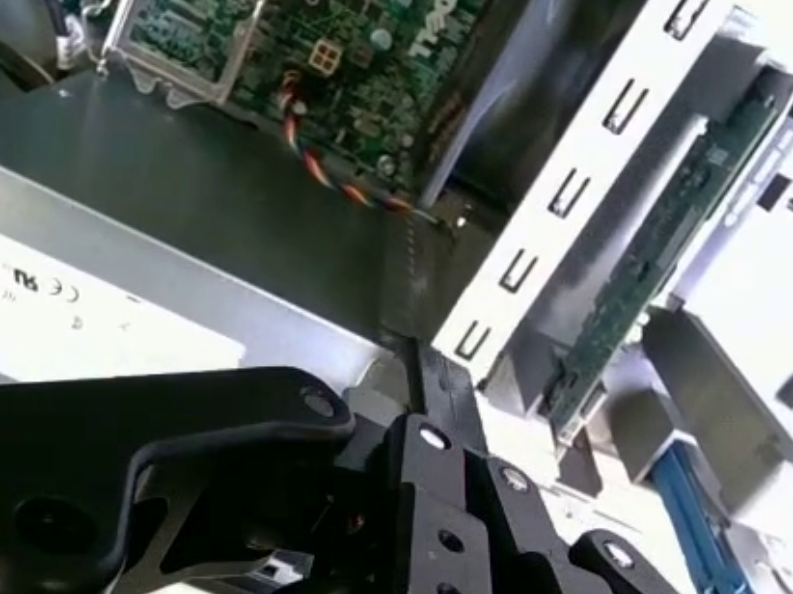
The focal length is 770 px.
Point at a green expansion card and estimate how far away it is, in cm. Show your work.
Position in the image: (718, 157)
Opposite edges: (550, 419), (763, 90)
Size in the image = √((763 − 550)² + (419 − 90)²) = 392 px
Real size ≈ 14.9 cm
Depth = focal length × real size ÷ size in the image = 770 × 14.9 ÷ 392 = 29.3 cm
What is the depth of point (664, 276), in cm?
28.6
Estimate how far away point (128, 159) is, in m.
0.24
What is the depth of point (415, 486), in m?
0.10
